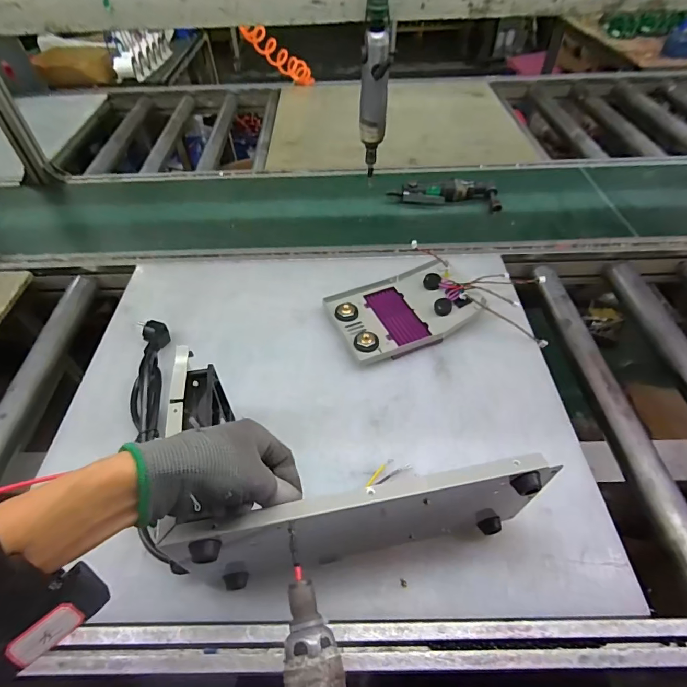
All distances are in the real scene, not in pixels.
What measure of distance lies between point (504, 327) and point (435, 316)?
106 millimetres

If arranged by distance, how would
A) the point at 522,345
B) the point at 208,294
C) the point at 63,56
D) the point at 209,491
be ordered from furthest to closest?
the point at 63,56 > the point at 208,294 > the point at 522,345 > the point at 209,491

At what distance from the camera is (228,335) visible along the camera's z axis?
2.112 ft

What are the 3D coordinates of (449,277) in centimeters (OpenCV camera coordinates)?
(17.6, -10.6, 69.2)

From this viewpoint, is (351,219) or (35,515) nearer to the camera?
(35,515)

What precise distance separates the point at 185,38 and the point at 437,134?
1436 millimetres

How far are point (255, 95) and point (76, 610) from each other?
1.648m

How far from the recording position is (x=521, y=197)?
37.39 inches

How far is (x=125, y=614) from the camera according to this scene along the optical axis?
396mm

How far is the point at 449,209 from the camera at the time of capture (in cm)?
90.8

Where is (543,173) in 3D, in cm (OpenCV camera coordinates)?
(47.7, -39.8, 101.5)

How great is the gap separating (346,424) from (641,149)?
4.207ft

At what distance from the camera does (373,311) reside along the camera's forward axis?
679 millimetres

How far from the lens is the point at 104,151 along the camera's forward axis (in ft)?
3.828

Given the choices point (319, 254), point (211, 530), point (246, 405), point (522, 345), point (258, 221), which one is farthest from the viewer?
point (258, 221)

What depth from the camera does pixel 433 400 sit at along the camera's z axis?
0.568 metres

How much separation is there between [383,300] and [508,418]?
27.9 centimetres

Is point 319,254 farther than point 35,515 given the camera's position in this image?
Yes

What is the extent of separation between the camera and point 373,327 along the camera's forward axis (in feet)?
2.130

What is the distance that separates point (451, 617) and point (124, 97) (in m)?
1.812

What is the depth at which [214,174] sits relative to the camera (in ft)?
3.476

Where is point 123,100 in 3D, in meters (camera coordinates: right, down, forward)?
(-0.782, -0.850, 1.488)

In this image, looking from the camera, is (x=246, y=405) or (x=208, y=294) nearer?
(x=246, y=405)
